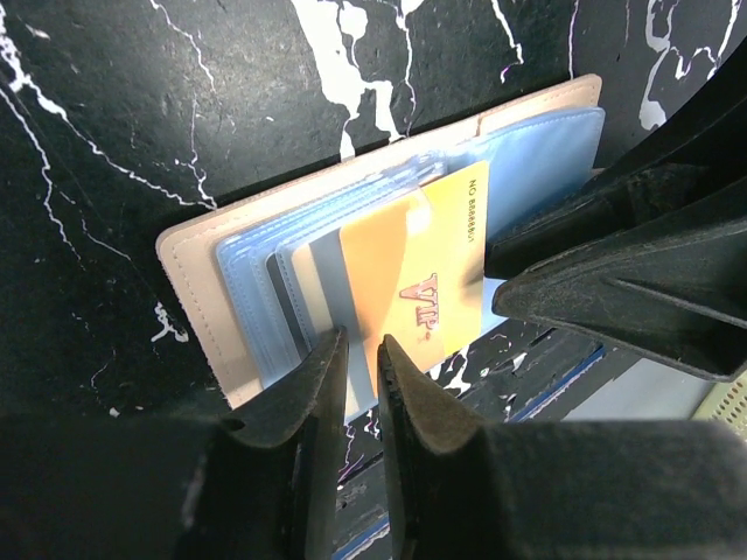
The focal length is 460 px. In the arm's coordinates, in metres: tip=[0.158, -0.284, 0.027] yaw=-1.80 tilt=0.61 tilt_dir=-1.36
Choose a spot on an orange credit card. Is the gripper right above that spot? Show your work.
Orange credit card: at (413, 253)
Spot straight below the gripper: (352, 333)
Offset right in the picture ≈ 0.023 m
Offset up in the picture ≈ 0.024 m
Picture right, in the arm's axes = (cos(yaw), sin(yaw)) = (cos(-1.80), sin(-1.80)) = (-0.227, -0.974)
Picture up, in the arm's axes = (-sin(yaw), cos(yaw)) = (0.974, -0.227)
Move = offset right · picture right + offset up · picture up = 0.023 · (-0.227, -0.974) + 0.024 · (0.974, -0.227) = (0.018, -0.028) m
Goal = tip + move = (0.158, -0.284) + (0.018, -0.028) = (0.176, -0.312) m
Distance to move = √(0.018² + (-0.028)²) = 0.033 m
Lined up (within 0.02 m)? 0.033 ≥ 0.02, so no
